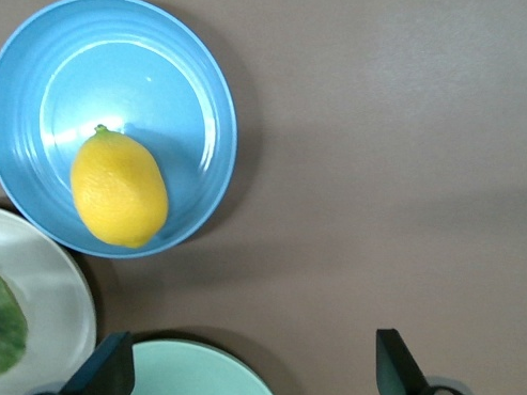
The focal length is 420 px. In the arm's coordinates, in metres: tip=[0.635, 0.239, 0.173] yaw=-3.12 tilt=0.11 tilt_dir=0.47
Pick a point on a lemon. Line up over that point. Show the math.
Lemon: at (117, 183)
Spot straight below the gripper: (289, 222)
Gap right in the image ≈ -0.111 m
Gap up in the image ≈ 0.043 m
Image right, in the arm's axes = (cos(yaw), sin(yaw)) = (cos(-3.12), sin(-3.12)) = (-1.000, -0.022)
Image up, in the arm's axes = (-sin(yaw), cos(yaw)) = (0.022, -1.000)
Move = gap right × image right + gap up × image up = -0.111 × (-1.000, -0.022) + 0.043 × (0.022, -1.000) = (0.112, -0.041) m
Goal = tip + move = (0.635, 0.239) + (0.112, -0.041) = (0.747, 0.198) m
Length of the move = √(0.112² + (-0.041)²) = 0.119 m
Lined up before moving (within 0.02 m)? 0.119 ≥ 0.02, so no
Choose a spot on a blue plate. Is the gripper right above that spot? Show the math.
Blue plate: at (107, 60)
Spot straight below the gripper: (289, 222)
Gap right in the image ≈ -0.138 m
Gap up in the image ≈ 0.131 m
Image right, in the arm's axes = (cos(yaw), sin(yaw)) = (cos(-3.12), sin(-3.12)) = (-1.000, -0.022)
Image up, in the arm's axes = (-sin(yaw), cos(yaw)) = (0.022, -1.000)
Move = gap right × image right + gap up × image up = -0.138 × (-1.000, -0.022) + 0.131 × (0.022, -1.000) = (0.141, -0.128) m
Goal = tip + move = (0.635, 0.239) + (0.141, -0.128) = (0.776, 0.111) m
Length of the move = √(0.141² + (-0.128)²) = 0.190 m
Lined up (within 0.02 m)? 0.190 ≥ 0.02, so no
